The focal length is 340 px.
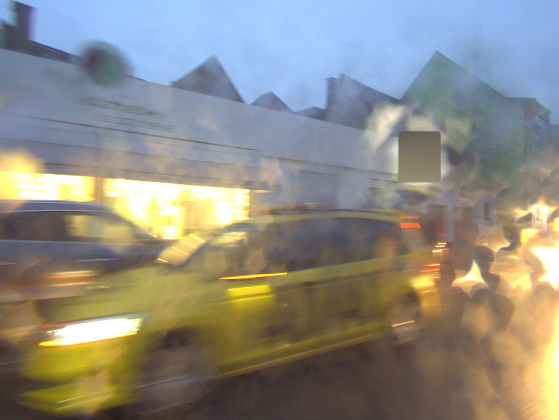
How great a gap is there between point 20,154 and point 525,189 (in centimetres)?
2628

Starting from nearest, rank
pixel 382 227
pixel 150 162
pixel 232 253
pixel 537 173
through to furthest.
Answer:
pixel 232 253
pixel 382 227
pixel 150 162
pixel 537 173

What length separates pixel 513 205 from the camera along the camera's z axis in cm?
2223

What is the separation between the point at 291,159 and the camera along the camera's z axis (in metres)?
11.5

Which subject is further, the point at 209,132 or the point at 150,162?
the point at 209,132

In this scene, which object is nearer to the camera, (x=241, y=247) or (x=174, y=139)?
(x=241, y=247)

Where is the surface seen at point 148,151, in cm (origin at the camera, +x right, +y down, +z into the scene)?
(-310, -132, 811)

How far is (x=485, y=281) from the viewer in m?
8.64

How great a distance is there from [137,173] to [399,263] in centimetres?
611

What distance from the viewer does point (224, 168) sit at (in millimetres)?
9078

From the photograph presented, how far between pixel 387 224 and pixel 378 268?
72 centimetres

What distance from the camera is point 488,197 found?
72.0 ft

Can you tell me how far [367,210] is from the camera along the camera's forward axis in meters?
4.16

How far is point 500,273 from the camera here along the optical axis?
9628 millimetres

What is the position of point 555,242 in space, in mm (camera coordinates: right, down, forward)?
(6358, 707, 7960)

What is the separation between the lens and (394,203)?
4.37 m

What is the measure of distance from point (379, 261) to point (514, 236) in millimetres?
22833

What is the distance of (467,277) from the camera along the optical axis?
9.22 metres

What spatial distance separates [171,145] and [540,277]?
369 inches

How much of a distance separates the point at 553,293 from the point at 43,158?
11.3 meters

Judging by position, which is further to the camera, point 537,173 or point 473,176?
point 537,173

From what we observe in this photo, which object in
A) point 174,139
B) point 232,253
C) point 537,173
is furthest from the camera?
point 537,173

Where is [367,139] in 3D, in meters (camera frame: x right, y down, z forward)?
(3.42, -2.63, 13.36)
